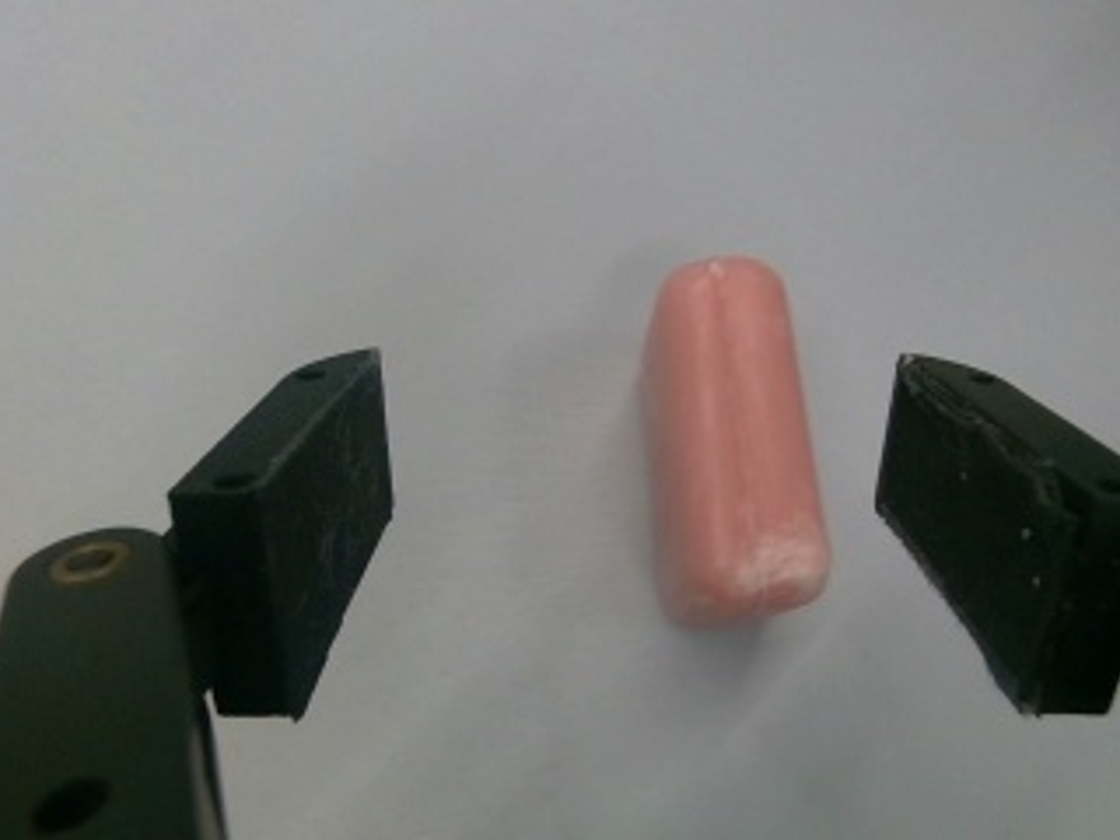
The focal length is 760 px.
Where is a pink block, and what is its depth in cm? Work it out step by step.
Pixel: (729, 435)
Edges: (694, 264), (753, 620)
Size in the image = sqrt((753 - 694)^2 + (620 - 264)^2) = 361 px
Physical size: about 7.7 cm
Distance from the camera = focal length * physical size / size in the image = 760 * 7.7 / 361 = 16.2 cm
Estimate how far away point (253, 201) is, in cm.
23.2
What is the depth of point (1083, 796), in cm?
18.0
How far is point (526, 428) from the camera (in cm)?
20.9
